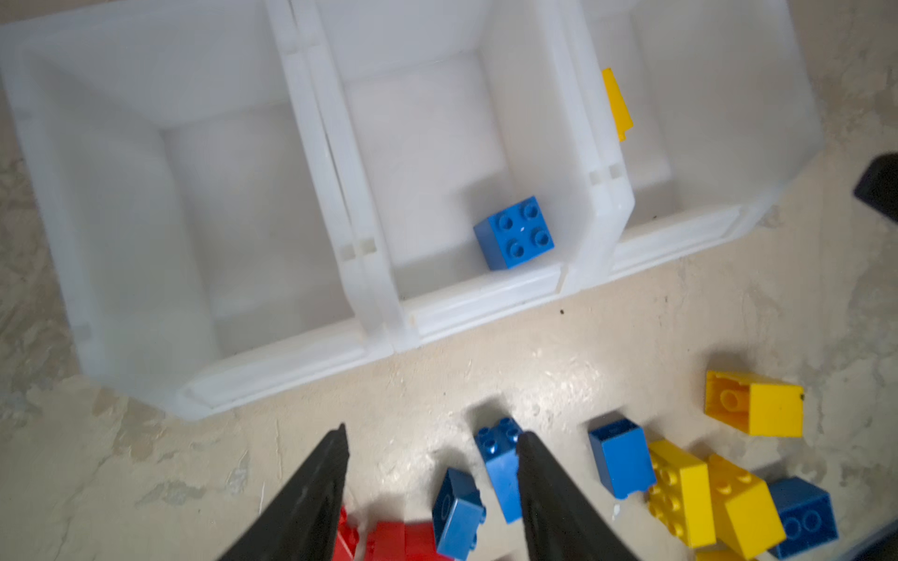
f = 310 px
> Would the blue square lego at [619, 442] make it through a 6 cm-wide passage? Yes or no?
Yes
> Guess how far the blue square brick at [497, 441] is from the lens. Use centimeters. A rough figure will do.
Approx. 20 cm
